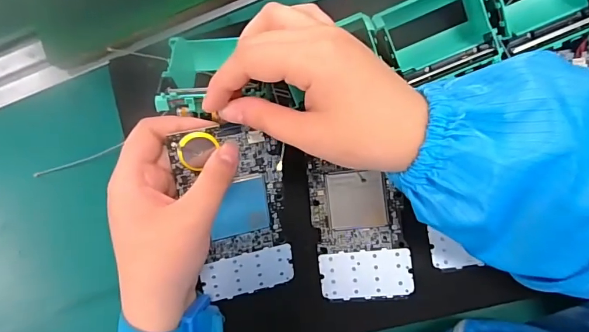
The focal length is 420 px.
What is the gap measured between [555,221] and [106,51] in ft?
1.076

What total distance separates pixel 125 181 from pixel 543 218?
22.5cm

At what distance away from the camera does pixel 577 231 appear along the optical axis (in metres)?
0.223

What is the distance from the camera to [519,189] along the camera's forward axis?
8.24 inches

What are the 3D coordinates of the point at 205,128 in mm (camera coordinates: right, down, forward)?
(-53, -22, 253)

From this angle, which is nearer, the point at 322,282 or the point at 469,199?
the point at 469,199

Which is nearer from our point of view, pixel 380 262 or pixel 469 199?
pixel 469 199

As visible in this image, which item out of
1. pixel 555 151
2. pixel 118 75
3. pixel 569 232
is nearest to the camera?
pixel 555 151

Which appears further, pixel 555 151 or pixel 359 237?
pixel 359 237

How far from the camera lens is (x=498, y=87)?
21.1 centimetres

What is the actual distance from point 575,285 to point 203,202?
21.9cm

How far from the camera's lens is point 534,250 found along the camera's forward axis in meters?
0.242

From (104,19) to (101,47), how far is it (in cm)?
2.2

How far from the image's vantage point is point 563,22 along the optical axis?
0.918 ft

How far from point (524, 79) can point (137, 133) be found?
0.682ft

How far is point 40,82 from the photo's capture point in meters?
0.347

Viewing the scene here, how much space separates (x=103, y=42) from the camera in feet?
1.095

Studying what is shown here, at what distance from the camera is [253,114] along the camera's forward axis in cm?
22.9

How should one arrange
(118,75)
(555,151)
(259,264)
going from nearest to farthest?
(555,151) < (259,264) < (118,75)

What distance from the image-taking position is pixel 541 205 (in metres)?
0.214

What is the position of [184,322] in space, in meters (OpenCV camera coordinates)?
(-0.065, 0.093, 0.250)

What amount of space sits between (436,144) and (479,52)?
0.111 meters

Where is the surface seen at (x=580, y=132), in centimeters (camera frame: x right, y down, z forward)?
(13.3, -1.6, 19.7)
